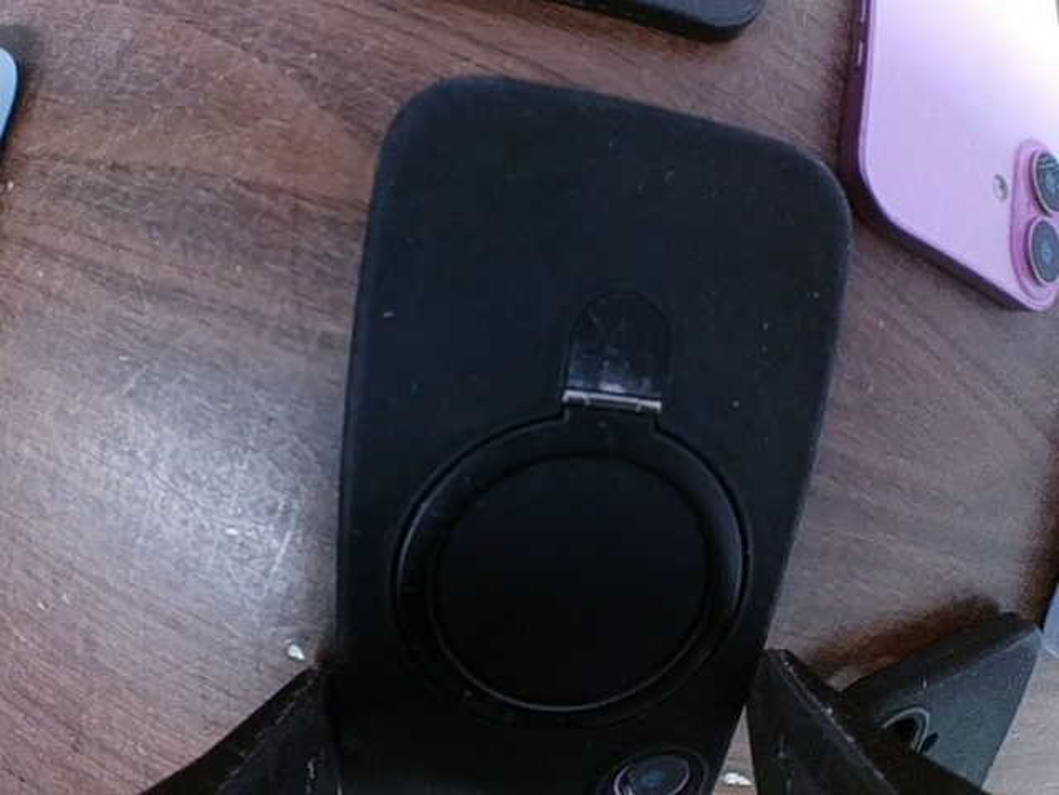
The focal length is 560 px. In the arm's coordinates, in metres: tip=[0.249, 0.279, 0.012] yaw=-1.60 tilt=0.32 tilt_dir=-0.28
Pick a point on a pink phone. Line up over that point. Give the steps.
Pink phone: pixel (950, 136)
Going straight down, the gripper lands at: (546, 693)
Offset right in the picture ≈ 0.085 m
Offset up in the picture ≈ 0.106 m
Picture right, in the arm's axes = (cos(yaw), sin(yaw)) = (cos(-1.60), sin(-1.60)) = (-0.029, -1.000)
Picture up, in the arm's axes = (-sin(yaw), cos(yaw)) = (1.000, -0.029)
Move = offset right · picture right + offset up · picture up = 0.085 · (-0.029, -1.000) + 0.106 · (1.000, -0.029) = (0.104, -0.088) m
Goal = tip + move = (0.249, 0.279) + (0.104, -0.088) = (0.353, 0.191) m
Length of the move = √(0.104² + (-0.088)²) = 0.136 m
Already lined up (within 0.02 m)? 0.136 ≥ 0.02, so no
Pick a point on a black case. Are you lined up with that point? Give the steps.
Black case: pixel (604, 280)
Going straight down, the gripper lands at: (546, 693)
Offset right in the picture ≈ 0.008 m
Offset up in the picture ≈ 0.071 m
Picture right, in the arm's axes = (cos(yaw), sin(yaw)) = (cos(-1.60), sin(-1.60)) = (-0.029, -1.000)
Picture up, in the arm's axes = (-sin(yaw), cos(yaw)) = (1.000, -0.029)
Move = offset right · picture right + offset up · picture up = 0.008 · (-0.029, -1.000) + 0.071 · (1.000, -0.029) = (0.071, -0.010) m
Goal = tip + move = (0.249, 0.279) + (0.071, -0.010) = (0.320, 0.269) m
Length of the move = √(0.071² + (-0.010)²) = 0.072 m
Lined up (within 0.02 m)? 0.072 ≥ 0.02, so no
